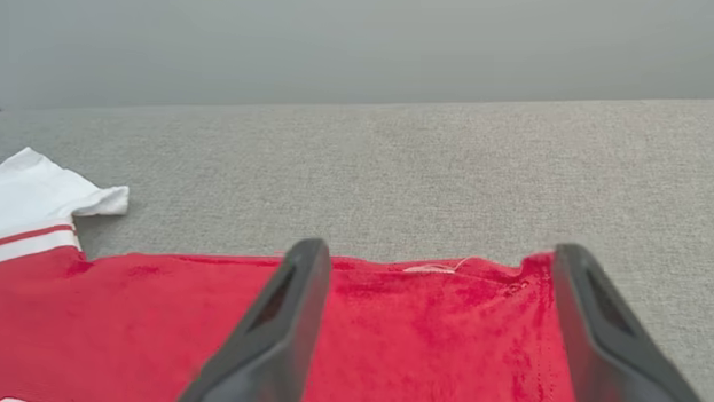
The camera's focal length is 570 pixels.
**Give me the range from the camera to the point at (109,317).**
30.3 cm

**Give me the range from the camera to the point at (382,30).**
64.6 cm

**Give me the range from the camera to the point at (70,218).**
37.9 cm

**Give me the range from the camera to the point at (132,22).**
73.5 cm

**Give me the range from the camera to the point at (468,135).**
41.3 cm

**Give me the range from the camera to the point at (188,20).**
71.0 cm

